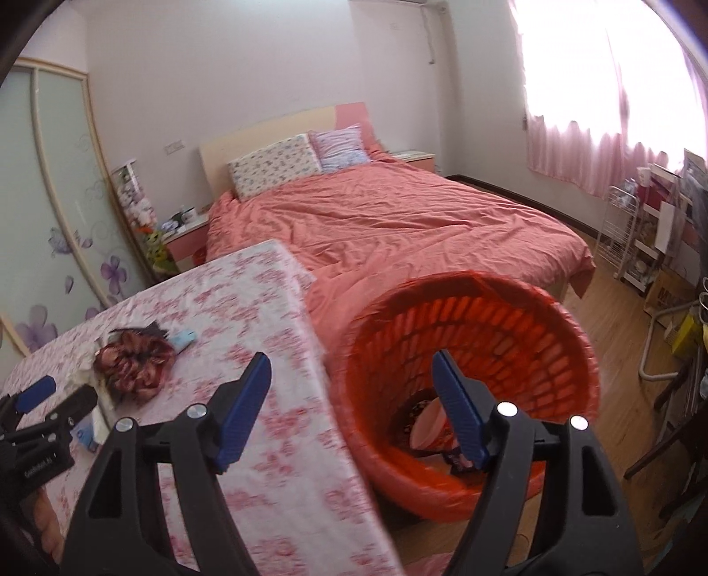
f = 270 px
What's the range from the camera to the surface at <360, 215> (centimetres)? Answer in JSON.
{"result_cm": 121.4}
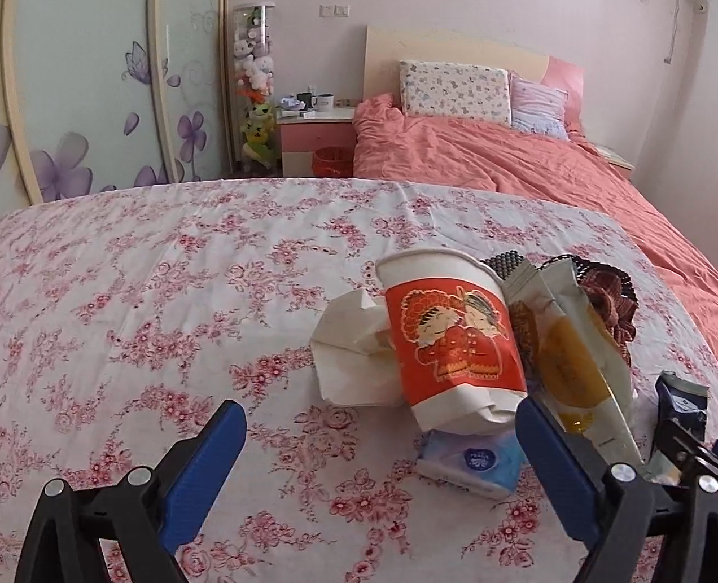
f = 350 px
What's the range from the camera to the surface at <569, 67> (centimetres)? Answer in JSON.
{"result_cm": 168.8}
